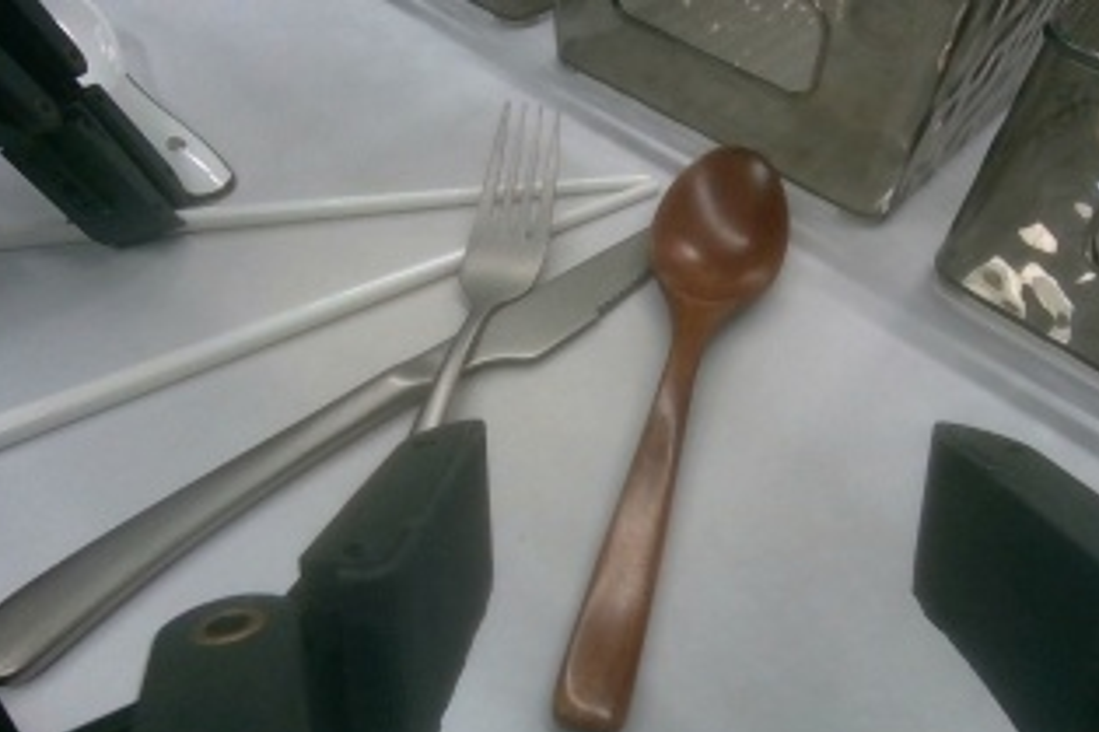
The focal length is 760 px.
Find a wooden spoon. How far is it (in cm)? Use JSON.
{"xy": [722, 222], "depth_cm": 22.3}
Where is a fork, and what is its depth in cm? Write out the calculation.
Location: (498, 264)
Endpoints: (463, 265), (530, 284)
Size in the image = sqrt((530 - 463)^2 + (284 - 265)^2) = 70 px
Real size: about 2.1 cm
Distance from the camera = focal length * real size / size in the image = 760 * 2.1 / 70 = 22.8 cm
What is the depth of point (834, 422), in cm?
20.6
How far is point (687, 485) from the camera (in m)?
0.193
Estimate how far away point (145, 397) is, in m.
0.200
